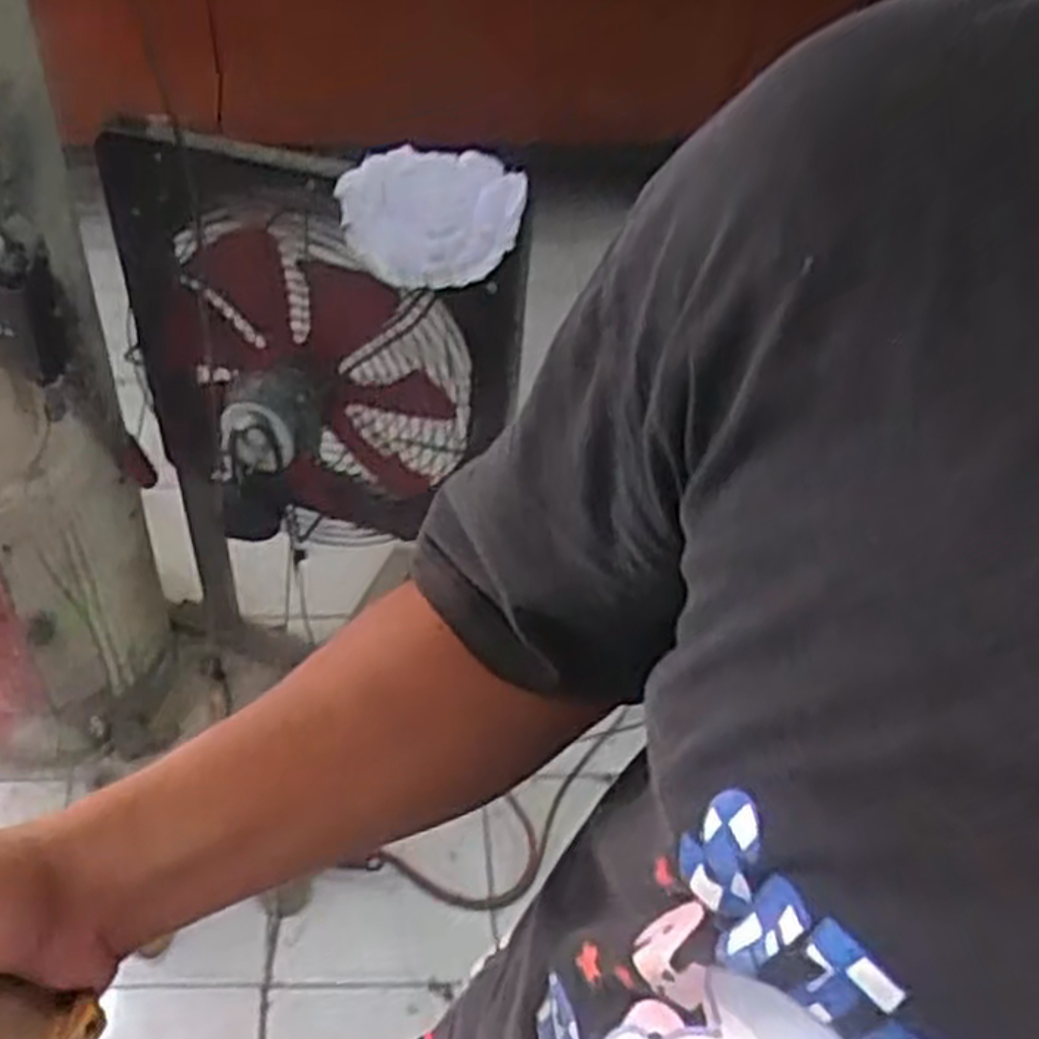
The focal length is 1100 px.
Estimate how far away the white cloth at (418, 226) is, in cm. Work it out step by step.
Opposite edges: (334, 195), (527, 195)
Physical span: about 19.3 cm
Span in the image = 527 - 334 = 193 px
Depth = focal length * physical span / span in the image = 1100 * 19.3 / 193 = 110.0 cm
